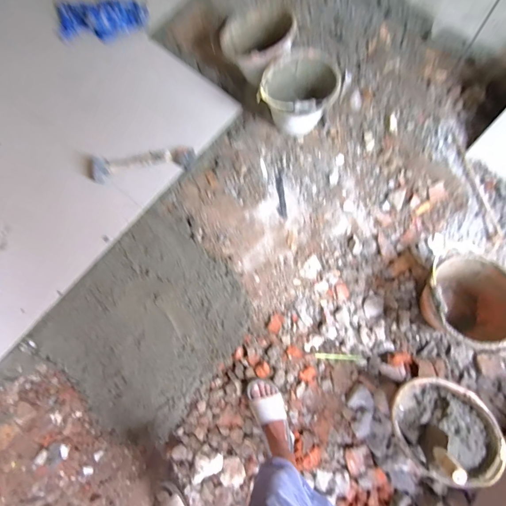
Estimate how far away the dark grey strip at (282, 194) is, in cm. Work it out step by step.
Edge pixels: (279, 169), (283, 219)
Actual span: about 20.1 cm
Span in the image = sqrt((283 - 279)^2 + (219 - 169)^2) = 50 px
Focal length: about 310 px
Depth = focal length * actual span / span in the image = 310 * 20.1 / 50 = 124.6 cm
